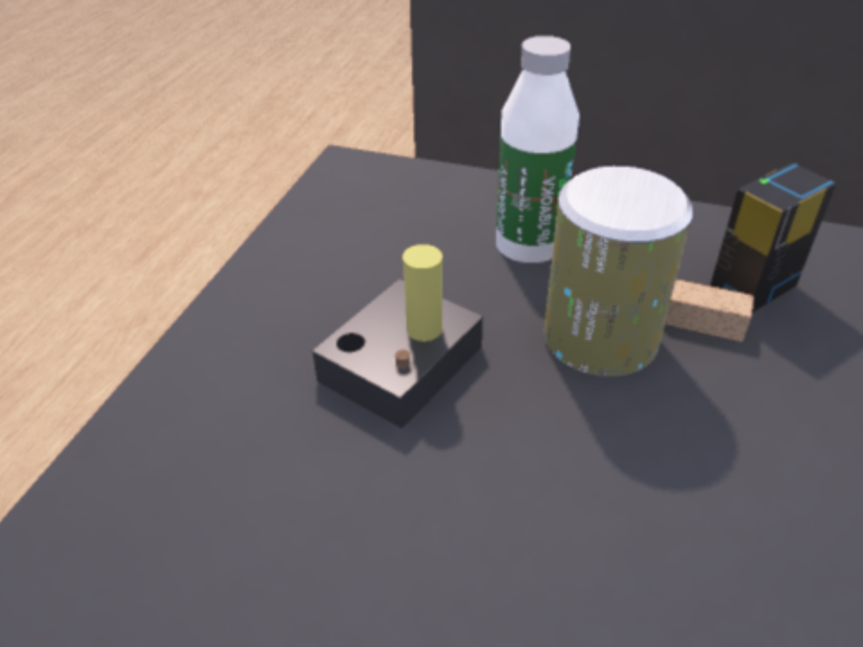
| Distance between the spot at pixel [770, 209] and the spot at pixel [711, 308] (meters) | 0.070 |
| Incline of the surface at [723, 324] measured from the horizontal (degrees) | 90 |
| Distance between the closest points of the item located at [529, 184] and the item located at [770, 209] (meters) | 0.109 |
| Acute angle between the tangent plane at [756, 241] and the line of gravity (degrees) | 0 |
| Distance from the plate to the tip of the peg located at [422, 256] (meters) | 0.055 |
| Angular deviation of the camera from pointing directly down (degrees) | 48 |
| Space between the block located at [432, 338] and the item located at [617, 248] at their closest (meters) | 0.041 |
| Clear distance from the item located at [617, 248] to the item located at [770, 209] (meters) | 0.060 |
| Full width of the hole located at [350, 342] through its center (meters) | 0.018 |
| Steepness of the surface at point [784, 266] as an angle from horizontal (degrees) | 90 |
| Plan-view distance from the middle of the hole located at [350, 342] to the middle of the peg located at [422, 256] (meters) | 0.046 |
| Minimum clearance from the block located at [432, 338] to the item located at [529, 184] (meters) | 0.093 |
